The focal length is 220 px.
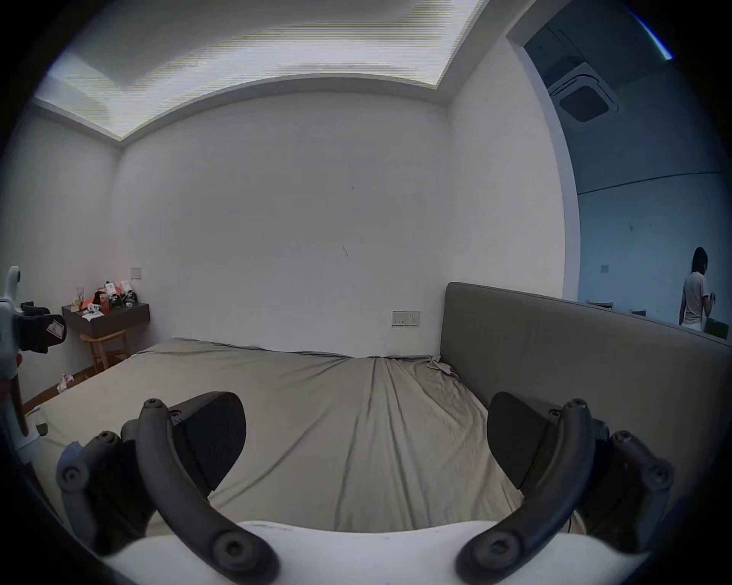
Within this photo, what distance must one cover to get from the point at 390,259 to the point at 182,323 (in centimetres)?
156.5

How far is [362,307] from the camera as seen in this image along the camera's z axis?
1313 millimetres

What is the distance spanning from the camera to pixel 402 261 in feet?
4.26

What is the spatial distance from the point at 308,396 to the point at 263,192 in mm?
1194

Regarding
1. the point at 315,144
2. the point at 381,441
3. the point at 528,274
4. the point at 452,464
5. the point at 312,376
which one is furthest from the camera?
the point at 315,144

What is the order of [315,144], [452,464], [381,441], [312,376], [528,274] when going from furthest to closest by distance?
[315,144], [312,376], [528,274], [381,441], [452,464]

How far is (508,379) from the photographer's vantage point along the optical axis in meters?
0.65

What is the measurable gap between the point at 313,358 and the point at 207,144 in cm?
174.0

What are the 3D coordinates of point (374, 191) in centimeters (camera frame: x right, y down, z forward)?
(5.3, -62.4, 123.4)

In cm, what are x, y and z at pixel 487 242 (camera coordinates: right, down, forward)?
(60.7, -25.3, 95.8)

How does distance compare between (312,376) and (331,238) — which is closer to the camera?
(312,376)

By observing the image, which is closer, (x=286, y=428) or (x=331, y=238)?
(x=286, y=428)

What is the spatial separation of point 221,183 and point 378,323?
1417mm

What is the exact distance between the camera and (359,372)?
1119 millimetres

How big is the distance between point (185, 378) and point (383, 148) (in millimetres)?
1737

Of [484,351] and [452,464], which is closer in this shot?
[452,464]

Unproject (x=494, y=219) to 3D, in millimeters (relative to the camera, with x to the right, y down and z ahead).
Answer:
(618, -352, 892)

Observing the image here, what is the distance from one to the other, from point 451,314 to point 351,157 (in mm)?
1144

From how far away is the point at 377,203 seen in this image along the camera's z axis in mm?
1245

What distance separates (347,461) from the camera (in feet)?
1.68

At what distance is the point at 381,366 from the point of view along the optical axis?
120.4 cm

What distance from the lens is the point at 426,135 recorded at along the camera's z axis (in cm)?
120.9

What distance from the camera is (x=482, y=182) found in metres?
0.95
